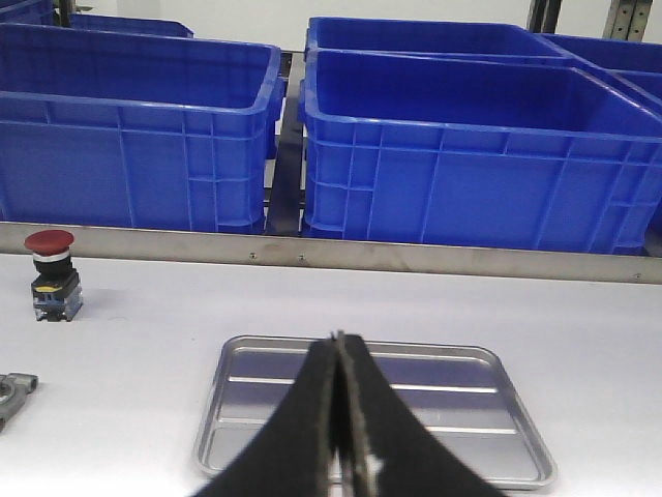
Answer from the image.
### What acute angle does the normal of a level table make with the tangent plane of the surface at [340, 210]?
9°.

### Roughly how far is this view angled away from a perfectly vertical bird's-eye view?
65°.

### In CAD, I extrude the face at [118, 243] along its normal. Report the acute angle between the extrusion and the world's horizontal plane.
0°.

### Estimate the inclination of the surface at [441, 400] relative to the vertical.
90°.

